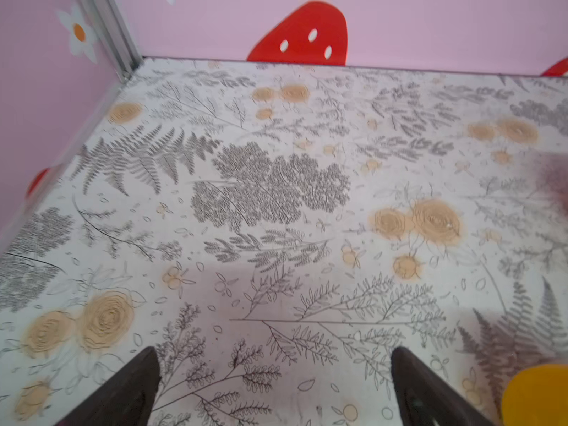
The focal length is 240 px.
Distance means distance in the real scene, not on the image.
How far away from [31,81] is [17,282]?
0.724 feet

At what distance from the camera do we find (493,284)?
181mm

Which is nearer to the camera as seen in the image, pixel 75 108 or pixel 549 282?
pixel 549 282

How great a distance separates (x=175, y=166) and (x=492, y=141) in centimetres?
33.5

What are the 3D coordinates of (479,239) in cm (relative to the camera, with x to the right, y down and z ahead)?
(16.2, 2.1, 20.1)

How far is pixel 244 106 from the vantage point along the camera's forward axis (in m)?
0.30

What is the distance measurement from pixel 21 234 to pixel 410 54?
19.35 inches

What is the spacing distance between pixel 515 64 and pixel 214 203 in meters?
0.46

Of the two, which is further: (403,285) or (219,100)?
(219,100)

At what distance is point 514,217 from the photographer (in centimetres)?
21.1

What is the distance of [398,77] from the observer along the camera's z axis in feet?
1.07

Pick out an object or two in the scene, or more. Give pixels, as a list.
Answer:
- pear (565, 394)

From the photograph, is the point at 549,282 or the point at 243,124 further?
the point at 243,124

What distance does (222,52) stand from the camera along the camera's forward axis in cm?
34.7

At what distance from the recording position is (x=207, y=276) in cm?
18.6

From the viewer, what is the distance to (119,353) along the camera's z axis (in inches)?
6.24

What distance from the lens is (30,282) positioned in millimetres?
185

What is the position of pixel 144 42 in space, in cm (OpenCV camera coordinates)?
(-19.8, -22.4, 33.8)
